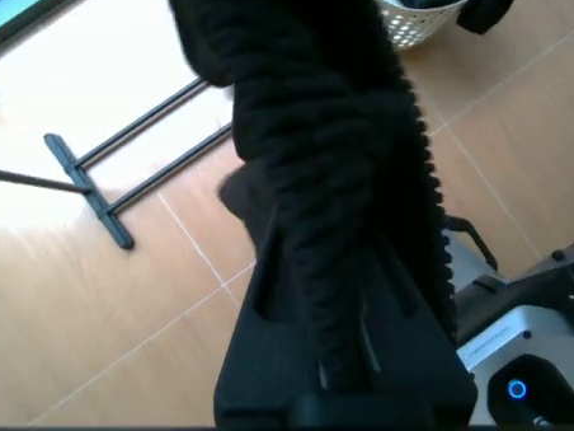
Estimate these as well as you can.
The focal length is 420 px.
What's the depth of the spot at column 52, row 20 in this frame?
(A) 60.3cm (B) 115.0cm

B

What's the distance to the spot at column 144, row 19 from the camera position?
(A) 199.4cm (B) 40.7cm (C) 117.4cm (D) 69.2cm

C

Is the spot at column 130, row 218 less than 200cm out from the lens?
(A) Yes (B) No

A

